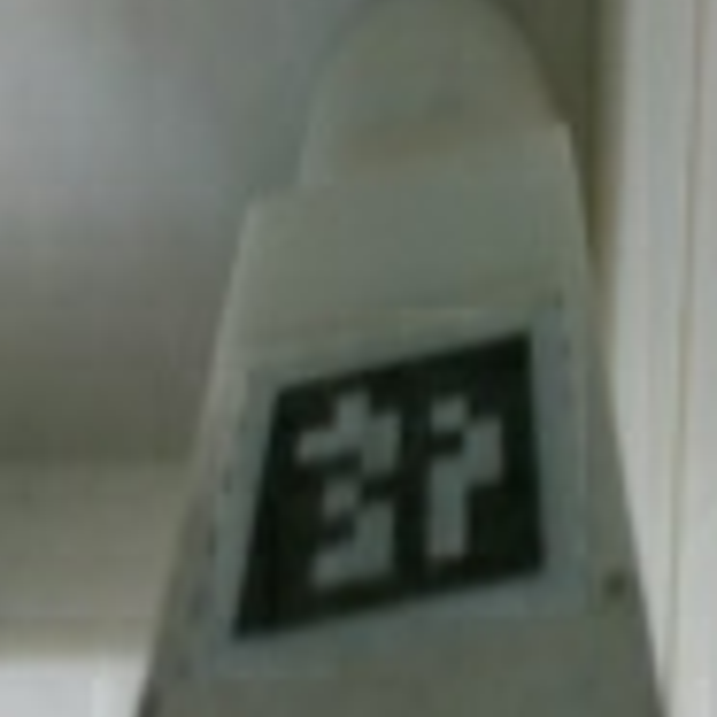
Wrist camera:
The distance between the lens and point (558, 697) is 0.074 m.
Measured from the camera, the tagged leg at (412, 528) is 0.086 m away.
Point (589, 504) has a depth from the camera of 0.084 m.
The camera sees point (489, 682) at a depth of 0.075 m.
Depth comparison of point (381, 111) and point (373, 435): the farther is point (381, 111).
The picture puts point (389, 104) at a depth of 0.128 m.
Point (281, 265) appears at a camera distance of 0.111 m.
